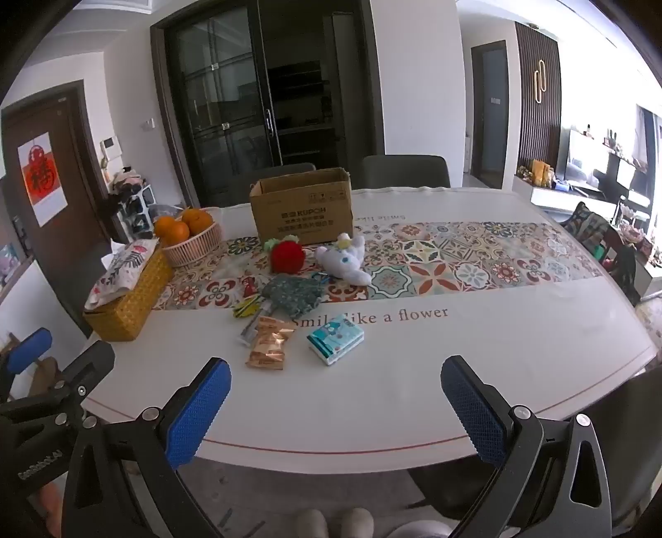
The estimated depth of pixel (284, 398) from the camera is 0.329 m.
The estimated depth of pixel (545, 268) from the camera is 0.468 m.
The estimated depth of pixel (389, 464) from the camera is 0.243 m.
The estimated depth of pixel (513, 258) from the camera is 0.512 m.
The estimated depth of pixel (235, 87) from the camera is 1.293 m.
